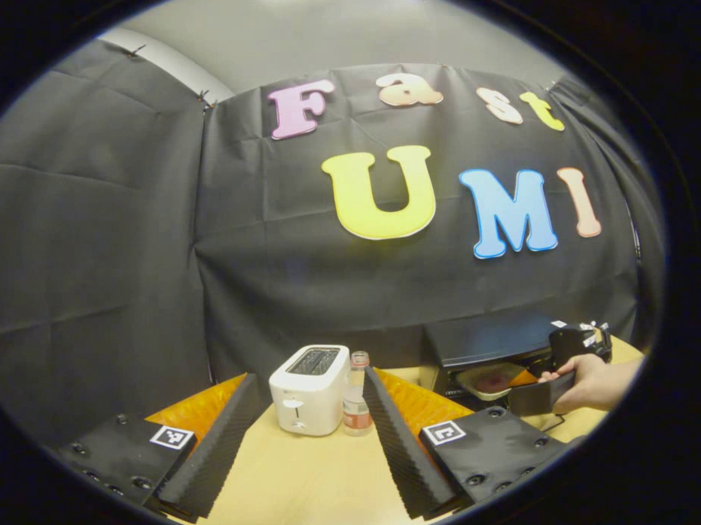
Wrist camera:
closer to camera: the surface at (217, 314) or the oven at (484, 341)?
oven at (484, 341)
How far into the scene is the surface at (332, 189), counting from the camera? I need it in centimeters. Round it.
74
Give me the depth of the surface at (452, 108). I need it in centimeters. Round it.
70
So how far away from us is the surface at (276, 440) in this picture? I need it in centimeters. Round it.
37
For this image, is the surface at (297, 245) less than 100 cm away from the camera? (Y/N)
Y
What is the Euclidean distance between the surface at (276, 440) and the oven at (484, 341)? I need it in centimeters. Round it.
50
